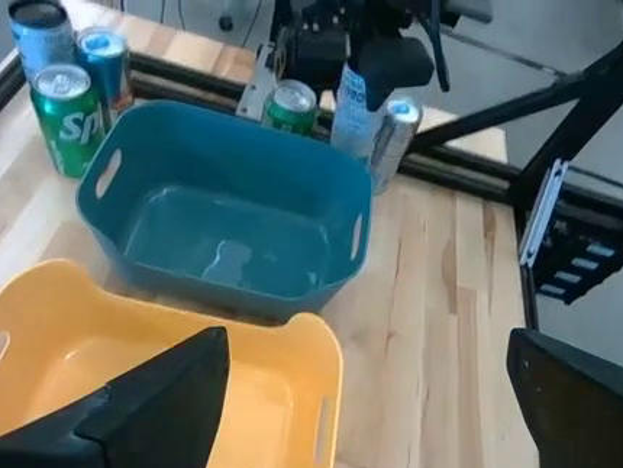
1. Compute the distance from the fingertips to the yellow bin at (61, 335). No need to be exact. Reply in plain English.
Distance from the fingertips to the yellow bin at (61, 335): 423 millimeters.
